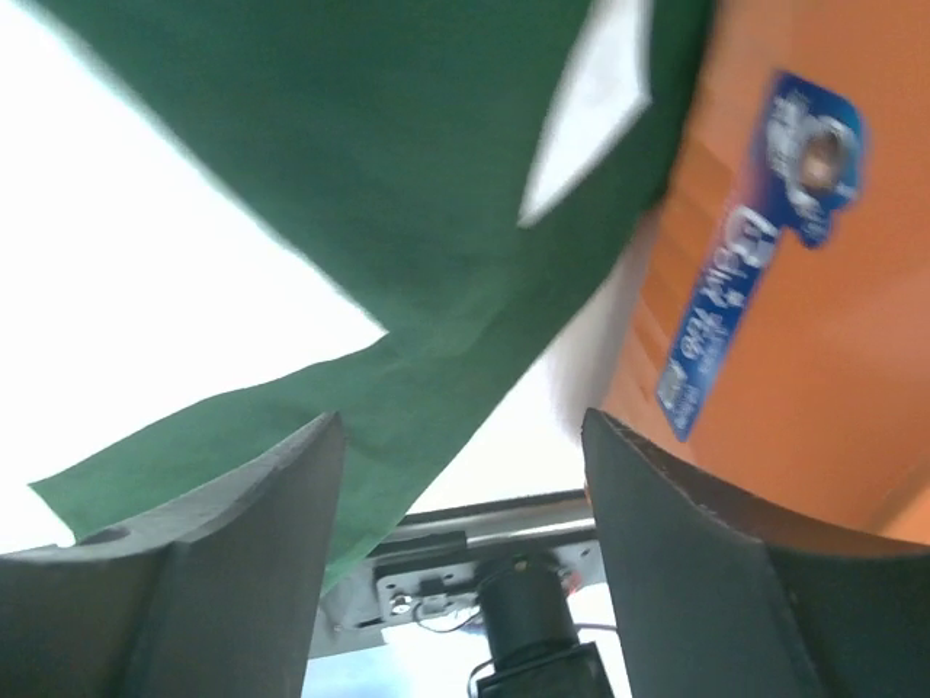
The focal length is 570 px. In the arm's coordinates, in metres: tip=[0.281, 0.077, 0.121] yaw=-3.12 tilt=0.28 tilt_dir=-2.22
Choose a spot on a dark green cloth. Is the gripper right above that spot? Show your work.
Dark green cloth: at (372, 127)
Spot straight below the gripper: (419, 238)
Offset right in the picture ≈ -0.014 m
Offset up in the picture ≈ 0.044 m
Picture right, in the arm's axes = (cos(yaw), sin(yaw)) = (cos(-3.12), sin(-3.12)) = (-1.000, -0.022)
Picture up, in the arm's axes = (-sin(yaw), cos(yaw)) = (0.022, -1.000)
Move = offset right · picture right + offset up · picture up = -0.014 · (-1.000, -0.022) + 0.044 · (0.022, -1.000) = (0.015, -0.044) m
Goal = tip + move = (0.281, 0.077) + (0.015, -0.044) = (0.296, 0.033) m
Length of the move = √(0.015² + (-0.044)²) = 0.046 m
Lined up (within 0.02 m)? 0.046 ≥ 0.02, so no
